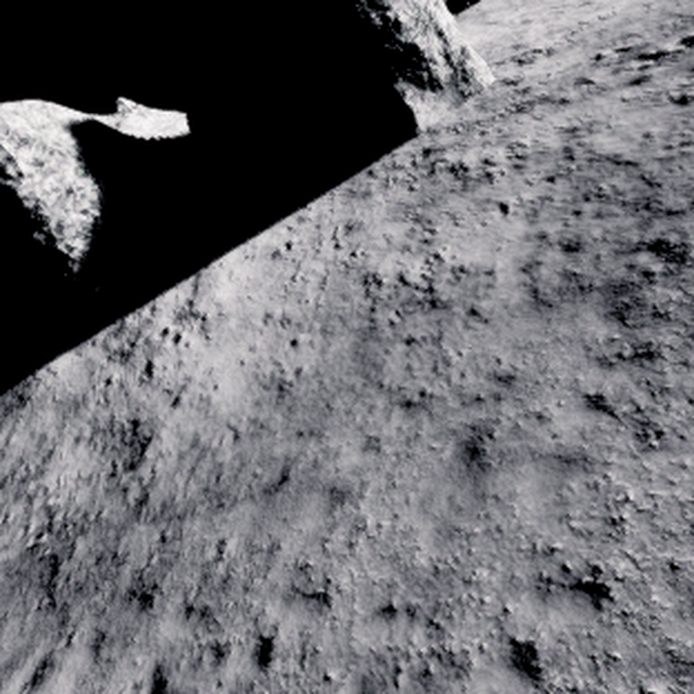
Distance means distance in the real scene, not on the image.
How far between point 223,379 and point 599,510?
12.1 m

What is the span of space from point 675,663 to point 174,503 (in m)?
11.0

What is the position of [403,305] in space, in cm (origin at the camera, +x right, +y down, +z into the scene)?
(132, -80, 1627)

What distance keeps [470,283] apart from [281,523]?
21.8 ft

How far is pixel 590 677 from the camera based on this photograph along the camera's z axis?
6.27 meters

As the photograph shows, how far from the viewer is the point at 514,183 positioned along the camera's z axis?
61.1 feet

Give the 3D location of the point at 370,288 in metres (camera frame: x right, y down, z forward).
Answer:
(0.65, -1.30, 18.16)

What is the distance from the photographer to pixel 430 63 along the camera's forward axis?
89.7 ft

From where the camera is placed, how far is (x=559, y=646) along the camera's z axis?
267 inches

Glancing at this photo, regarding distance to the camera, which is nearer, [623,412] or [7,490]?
[623,412]

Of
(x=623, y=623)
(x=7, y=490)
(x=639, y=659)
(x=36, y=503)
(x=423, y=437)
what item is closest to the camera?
(x=639, y=659)

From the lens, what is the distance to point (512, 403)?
431 inches

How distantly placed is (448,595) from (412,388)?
5.31m

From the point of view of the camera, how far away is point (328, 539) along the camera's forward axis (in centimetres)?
1081

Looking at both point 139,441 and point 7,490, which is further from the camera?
point 7,490

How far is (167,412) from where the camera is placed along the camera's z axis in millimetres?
18647

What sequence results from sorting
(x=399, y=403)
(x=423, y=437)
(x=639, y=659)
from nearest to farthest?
(x=639, y=659)
(x=423, y=437)
(x=399, y=403)

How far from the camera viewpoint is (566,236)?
14622mm

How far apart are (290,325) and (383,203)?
6084mm

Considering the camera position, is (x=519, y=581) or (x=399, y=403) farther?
(x=399, y=403)

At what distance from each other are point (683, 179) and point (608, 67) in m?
9.87

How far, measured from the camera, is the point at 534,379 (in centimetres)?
1113

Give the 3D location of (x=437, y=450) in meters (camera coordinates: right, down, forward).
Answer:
(1.44, 1.67, 11.11)
